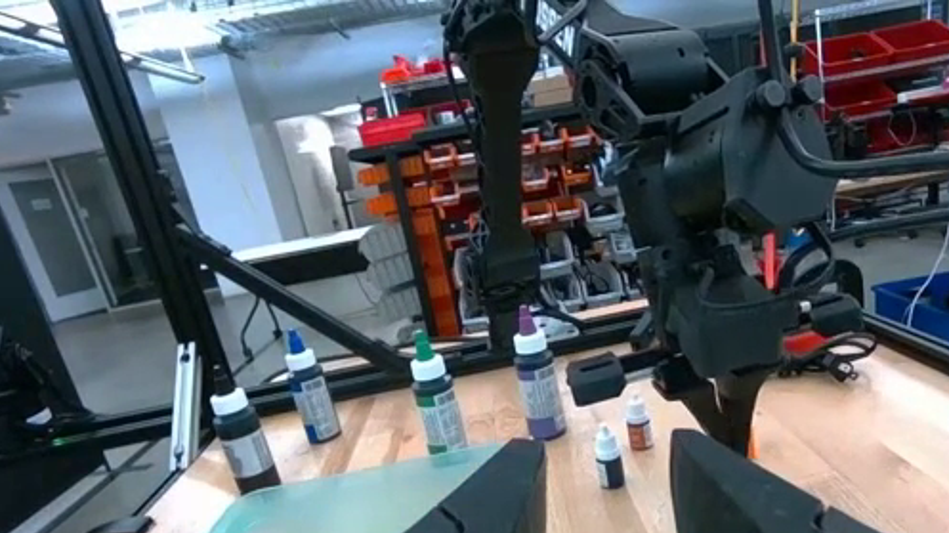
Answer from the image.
Could you estimate how far the purple bottle @ x=535, y=360 is from the camera (m)?
I'd say 0.535 m.

Sideways distance, fingertips to the purple bottle @ x=535, y=360 (m)?
0.024 m left or so.

